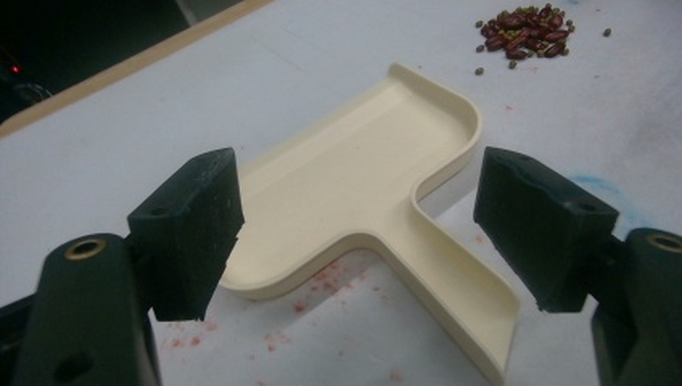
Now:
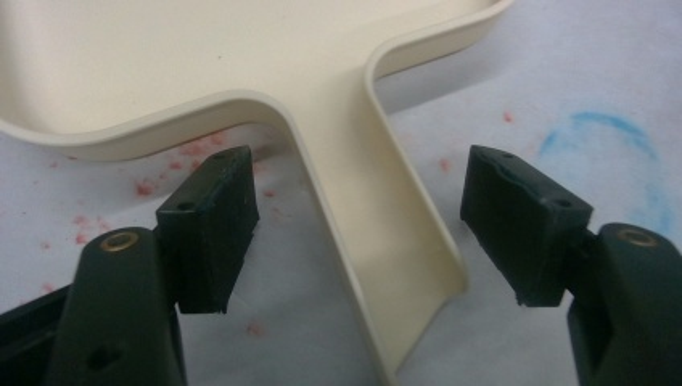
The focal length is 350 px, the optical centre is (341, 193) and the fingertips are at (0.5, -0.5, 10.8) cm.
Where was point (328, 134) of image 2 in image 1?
[400, 241]
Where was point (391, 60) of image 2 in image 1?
[424, 187]
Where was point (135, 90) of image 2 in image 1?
[279, 252]
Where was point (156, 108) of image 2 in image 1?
[293, 258]
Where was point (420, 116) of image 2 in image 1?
[453, 215]
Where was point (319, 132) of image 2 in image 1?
[395, 242]
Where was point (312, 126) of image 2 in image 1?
[391, 237]
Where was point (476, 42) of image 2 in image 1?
[470, 162]
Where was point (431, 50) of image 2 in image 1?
[445, 175]
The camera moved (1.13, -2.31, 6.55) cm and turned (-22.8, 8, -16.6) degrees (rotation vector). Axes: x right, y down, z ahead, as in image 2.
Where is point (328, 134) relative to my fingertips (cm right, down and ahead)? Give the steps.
In image 1: (400, 241)
Lens distortion: small
With the camera's turn undone = (400, 241) rotated by (22.8, -8, 16.6) degrees = (355, 109)
Parallax in x = 355 - 328 = 27 px
Pixels from centre = 355 - 341 = 14 px
Depth = (focal length × move right - pixels from centre × move ahead) / parallax = (350 × 1.13 - 14 × 6.55) / 27 = (395.5 - 91.7) / 27 = 303.8 / 27 = 11.3 cm
Right of the camera = (x - centre x) × depth / focal length = (328 - 341) × 11.3 / 350 = -0.4 cm
Down from the camera = (y - centre y) × depth / focal length = (134 - 193) × 11.3 / 350 = -1.9 cm
From the fingertips = (right, down, depth) - fingertips = (-0.4, -1.9, 11.3) - (0.5, -0.5, 10.8) = (-0.9, -1.4, 0.5) cm
Would closing now pinch that exact spot? maybe
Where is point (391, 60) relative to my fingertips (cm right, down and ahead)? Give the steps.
In image 1: (424, 187)
Lens distortion: small
With the camera's turn undone = (424, 187) rotated by (22.8, -8, 16.6) degrees = (397, 62)
Parallax in x = 397 - 391 = 6 px, too small to triangulate
Depth by eye ≈ 11.3 cm
Right of the camera = (x - centre x) × depth / focal length = (391 - 341) × 11.3 / 350 = 1.6 cm
Down from the camera = (y - centre y) × depth / focal length = (60 - 193) × 11.3 / 350 = -4.3 cm
From the fingertips = (right, down, depth) - fingertips = (1.6, -4.3, 11.3) - (0.5, -0.5, 10.8) = (1.1, -3.8, 0.5) cm
Would closing now pinch that exact spot? no
